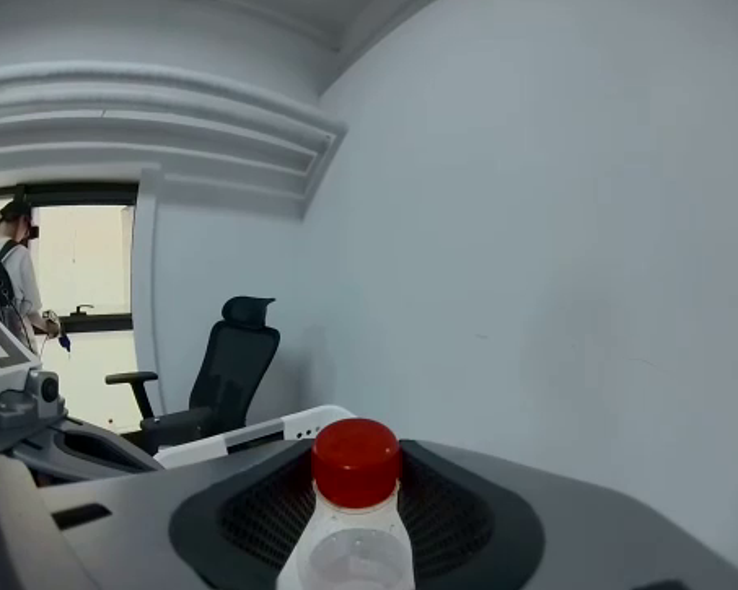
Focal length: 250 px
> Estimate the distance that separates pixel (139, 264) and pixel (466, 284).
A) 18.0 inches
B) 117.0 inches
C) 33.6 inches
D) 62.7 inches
D) 62.7 inches
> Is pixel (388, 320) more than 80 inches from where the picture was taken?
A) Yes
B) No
B) No
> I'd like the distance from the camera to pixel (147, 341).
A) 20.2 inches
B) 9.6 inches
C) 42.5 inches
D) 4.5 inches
C) 42.5 inches
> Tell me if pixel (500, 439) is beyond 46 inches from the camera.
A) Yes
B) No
B) No
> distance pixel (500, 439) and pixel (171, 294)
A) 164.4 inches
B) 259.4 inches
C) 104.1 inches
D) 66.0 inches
D) 66.0 inches
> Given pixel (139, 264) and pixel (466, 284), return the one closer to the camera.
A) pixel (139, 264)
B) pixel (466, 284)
B) pixel (466, 284)
